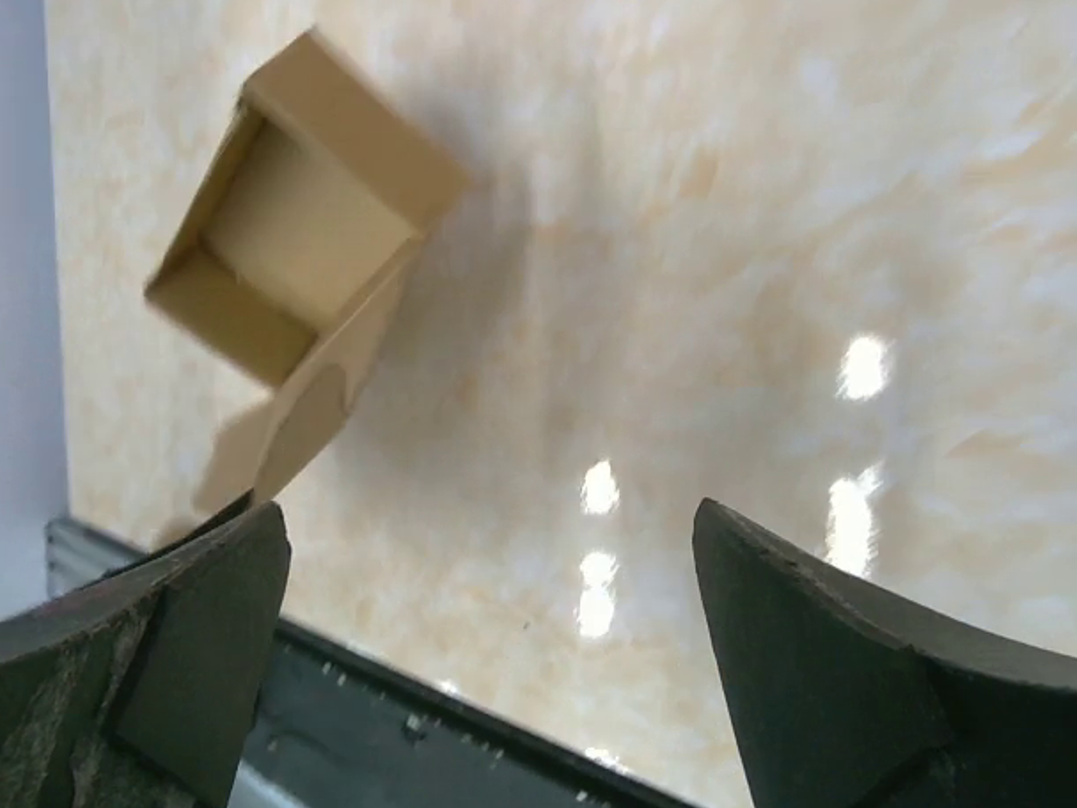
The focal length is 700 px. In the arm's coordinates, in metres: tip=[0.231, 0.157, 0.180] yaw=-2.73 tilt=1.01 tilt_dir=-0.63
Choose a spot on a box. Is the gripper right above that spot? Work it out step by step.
Box: at (322, 194)
Going straight down, the gripper lands at: (754, 456)
Error right in the picture ≈ -0.204 m
Error up in the picture ≈ 0.125 m
Picture right, in the arm's axes = (cos(yaw), sin(yaw)) = (cos(-2.73), sin(-2.73)) = (-0.916, -0.400)
Picture up, in the arm's axes = (-sin(yaw), cos(yaw)) = (0.400, -0.916)
Move = error right × picture right + error up × picture up = -0.204 × (-0.916, -0.400) + 0.125 × (0.400, -0.916) = (0.237, -0.033) m
Goal = tip + move = (0.231, 0.157) + (0.237, -0.033) = (0.468, 0.124) m
Distance to move = √(0.237² + (-0.033)²) = 0.239 m
Lined up (within 0.02 m)? 0.239 ≥ 0.02, so no
